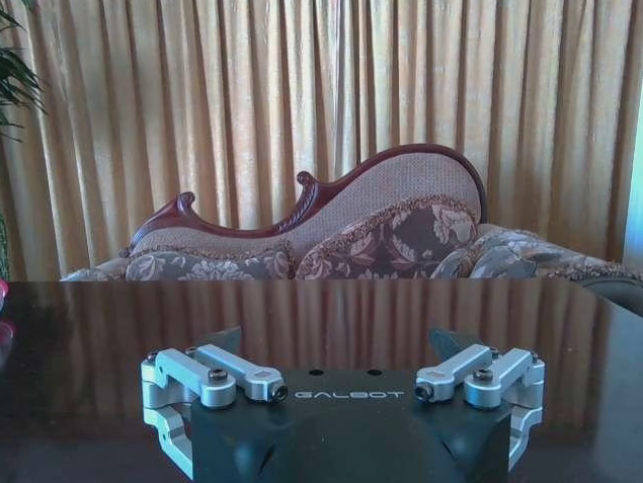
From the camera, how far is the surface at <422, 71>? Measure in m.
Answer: Estimated at 2.222 meters.
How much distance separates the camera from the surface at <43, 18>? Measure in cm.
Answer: The surface at <43, 18> sits about 223.3 centimeters away.
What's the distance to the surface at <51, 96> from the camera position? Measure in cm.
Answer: Looks like 230.9 centimeters.
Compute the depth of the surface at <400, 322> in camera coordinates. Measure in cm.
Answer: 48.3 centimeters, roughly.
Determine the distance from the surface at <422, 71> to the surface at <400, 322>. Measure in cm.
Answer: Looks like 208.7 centimeters.
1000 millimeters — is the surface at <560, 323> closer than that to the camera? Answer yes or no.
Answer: Yes
